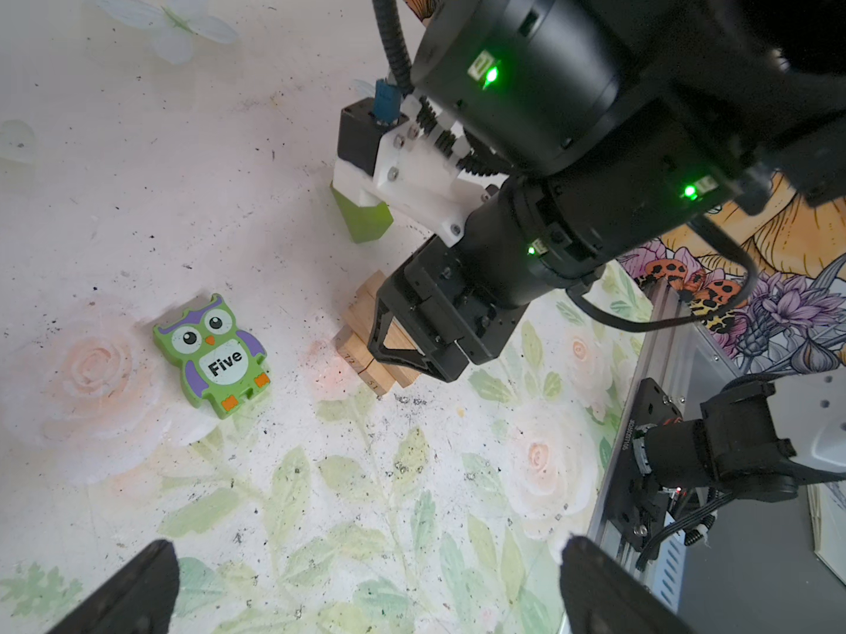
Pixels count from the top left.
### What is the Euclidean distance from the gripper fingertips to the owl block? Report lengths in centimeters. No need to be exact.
Around 20 cm

